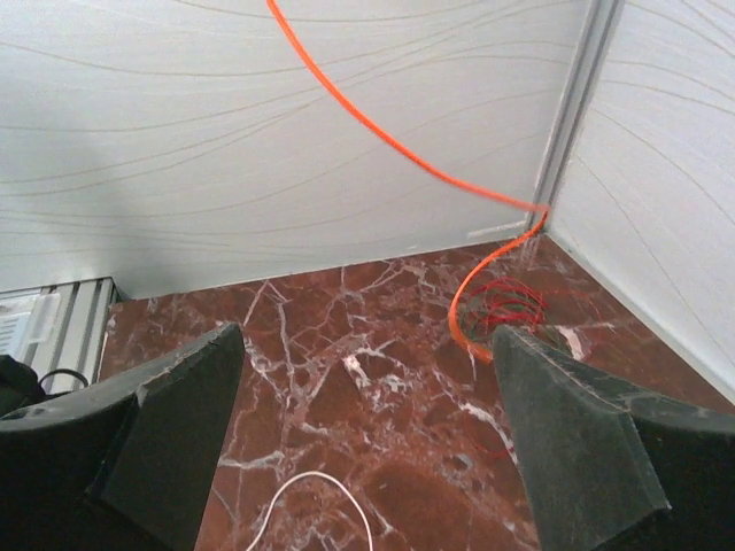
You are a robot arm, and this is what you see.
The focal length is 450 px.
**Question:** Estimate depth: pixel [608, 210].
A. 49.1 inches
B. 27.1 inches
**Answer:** B.

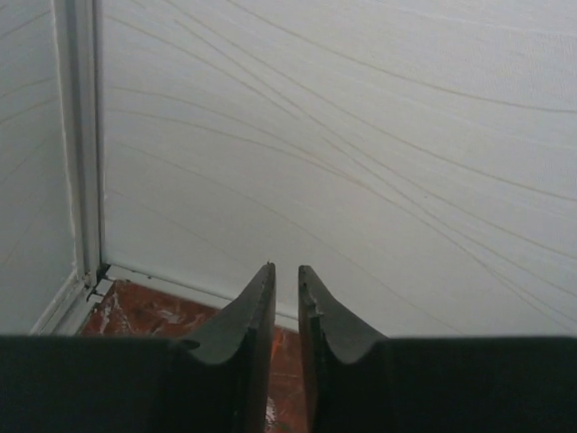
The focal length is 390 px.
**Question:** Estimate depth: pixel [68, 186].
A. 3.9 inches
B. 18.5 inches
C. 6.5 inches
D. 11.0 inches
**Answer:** B.

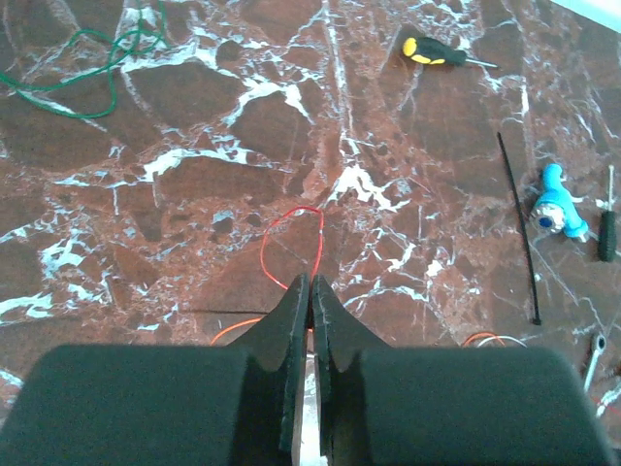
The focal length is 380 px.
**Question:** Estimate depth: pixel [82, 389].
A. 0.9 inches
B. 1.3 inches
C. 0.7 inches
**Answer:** B.

